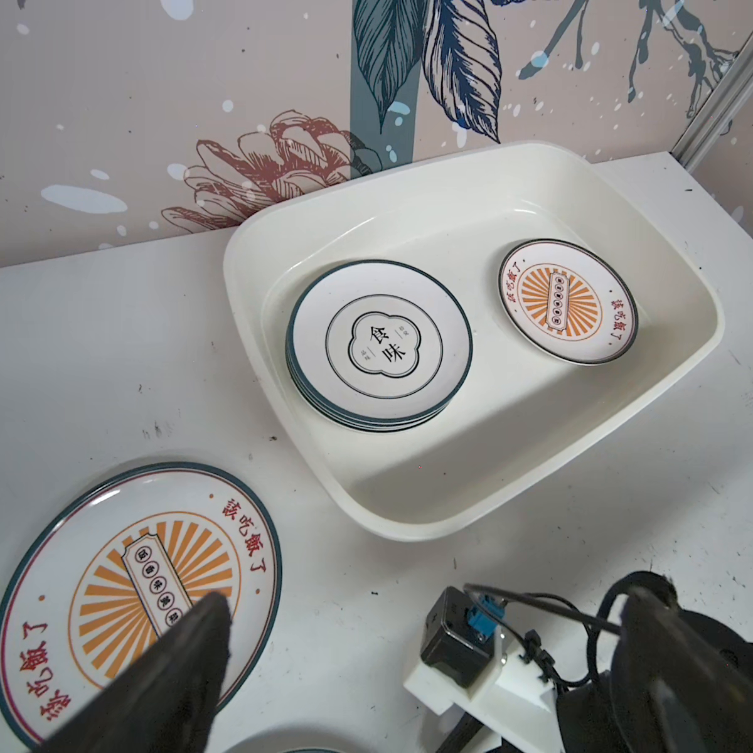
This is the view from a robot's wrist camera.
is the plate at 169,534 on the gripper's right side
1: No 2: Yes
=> 1: No
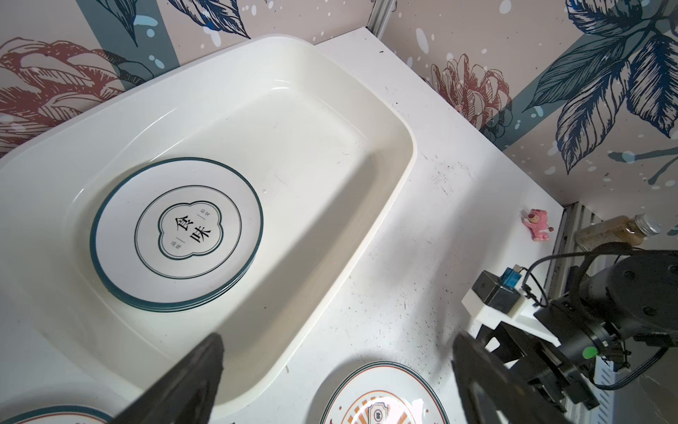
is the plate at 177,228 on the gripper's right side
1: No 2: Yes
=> 1: No
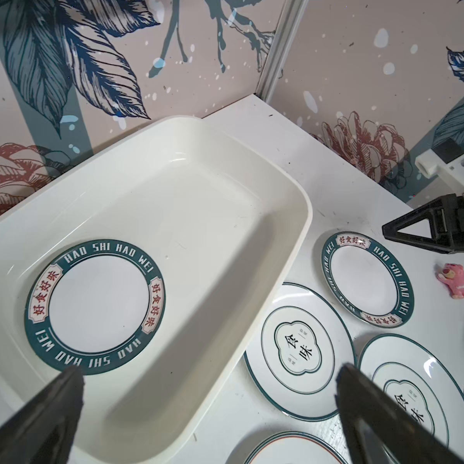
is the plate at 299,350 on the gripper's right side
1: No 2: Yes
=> 2: Yes
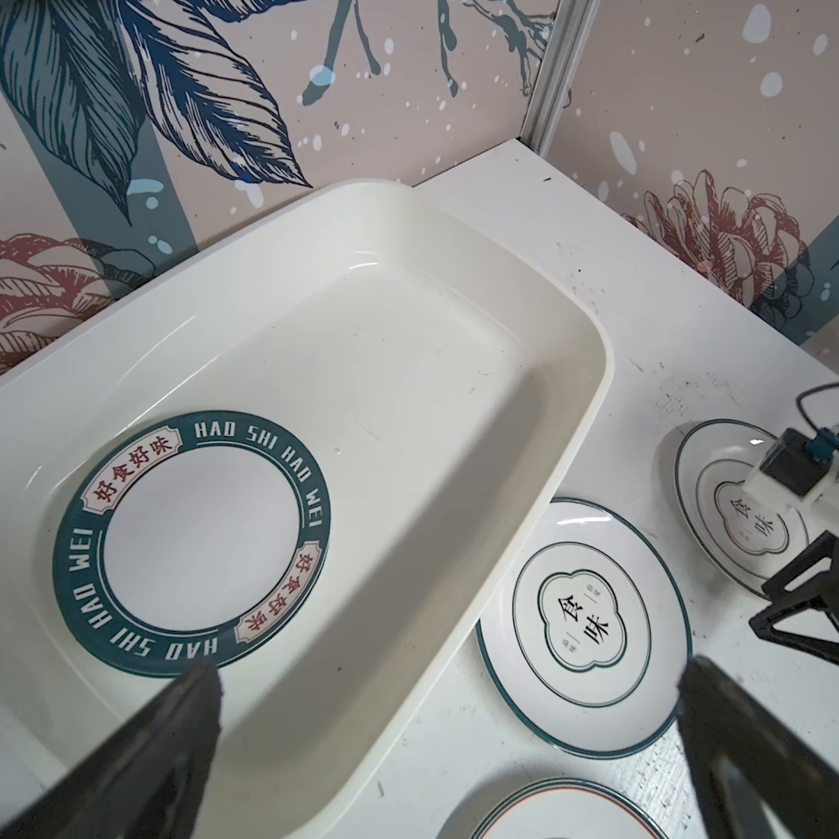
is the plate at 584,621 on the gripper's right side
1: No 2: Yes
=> 2: Yes
